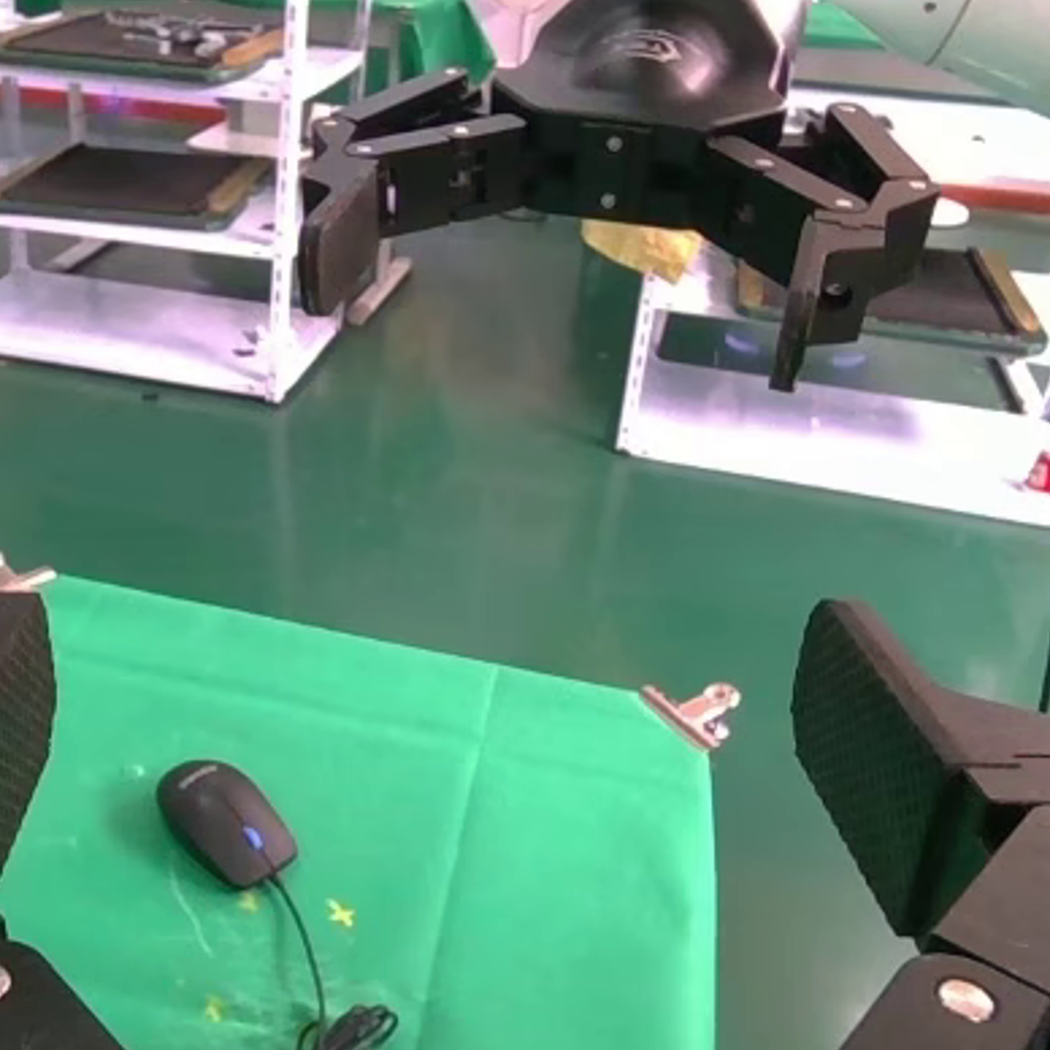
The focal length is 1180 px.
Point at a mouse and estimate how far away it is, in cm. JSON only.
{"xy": [225, 824], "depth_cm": 71.8}
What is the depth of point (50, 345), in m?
3.056
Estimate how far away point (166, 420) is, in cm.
280.2
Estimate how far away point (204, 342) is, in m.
3.098
